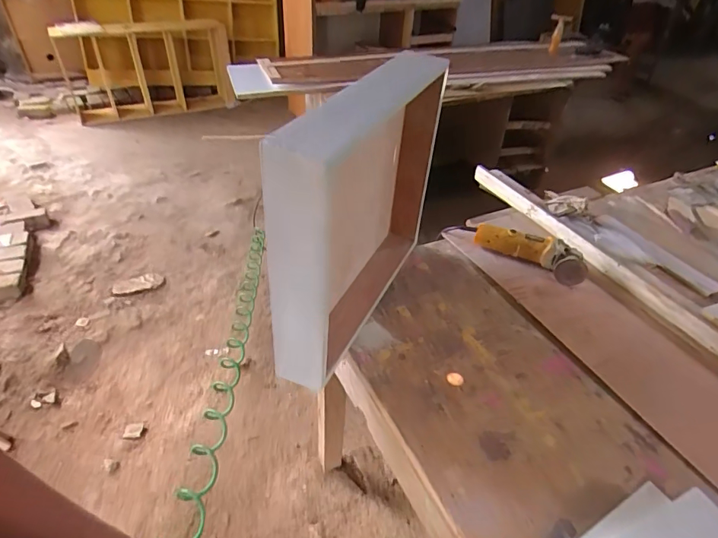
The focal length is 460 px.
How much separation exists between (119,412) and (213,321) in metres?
0.480

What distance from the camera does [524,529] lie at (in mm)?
679

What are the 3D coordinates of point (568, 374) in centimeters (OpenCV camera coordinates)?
(41.4, 20.8, 91.1)

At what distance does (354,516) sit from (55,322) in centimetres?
139.7

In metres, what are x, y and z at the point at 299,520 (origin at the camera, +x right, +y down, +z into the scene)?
(-0.178, 0.749, 1.373)

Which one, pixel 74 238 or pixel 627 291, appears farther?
pixel 74 238

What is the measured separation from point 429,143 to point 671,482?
31.38 inches

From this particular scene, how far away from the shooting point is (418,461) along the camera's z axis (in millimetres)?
750

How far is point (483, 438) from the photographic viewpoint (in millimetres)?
797

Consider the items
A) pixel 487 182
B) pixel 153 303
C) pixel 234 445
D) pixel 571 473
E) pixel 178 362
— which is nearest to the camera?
pixel 571 473

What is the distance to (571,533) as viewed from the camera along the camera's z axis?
672 millimetres

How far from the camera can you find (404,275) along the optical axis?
111.8cm

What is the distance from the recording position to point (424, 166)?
3.689 feet

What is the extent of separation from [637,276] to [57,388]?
6.245 feet

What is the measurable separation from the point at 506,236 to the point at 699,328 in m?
0.454

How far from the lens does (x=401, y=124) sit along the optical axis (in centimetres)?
103.4

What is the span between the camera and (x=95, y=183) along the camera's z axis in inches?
97.92

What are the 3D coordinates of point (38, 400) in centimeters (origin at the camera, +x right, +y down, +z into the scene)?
(-112.4, 46.0, 161.5)

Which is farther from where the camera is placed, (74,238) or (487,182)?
(74,238)

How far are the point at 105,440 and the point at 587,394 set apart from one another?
4.902 feet

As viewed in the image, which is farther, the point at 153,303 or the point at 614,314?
the point at 153,303

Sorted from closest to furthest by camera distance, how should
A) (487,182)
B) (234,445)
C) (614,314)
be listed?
(614,314) < (487,182) < (234,445)

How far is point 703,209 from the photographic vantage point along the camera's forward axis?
1.437m
